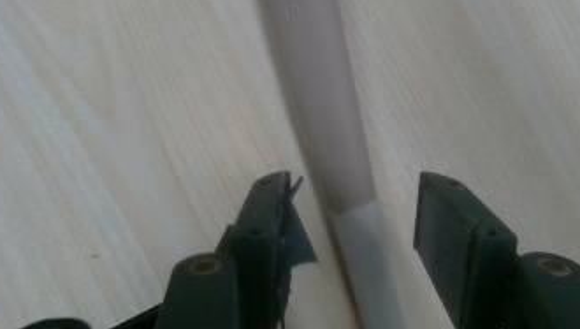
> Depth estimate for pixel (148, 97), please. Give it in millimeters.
approximately 142 millimeters
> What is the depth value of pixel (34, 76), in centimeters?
approximately 14.2 centimeters
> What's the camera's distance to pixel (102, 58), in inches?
approximately 5.6 inches
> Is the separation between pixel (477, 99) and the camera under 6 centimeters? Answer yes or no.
no
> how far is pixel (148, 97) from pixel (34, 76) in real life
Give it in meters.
approximately 0.040 meters
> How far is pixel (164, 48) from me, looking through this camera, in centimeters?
approximately 14.3 centimeters
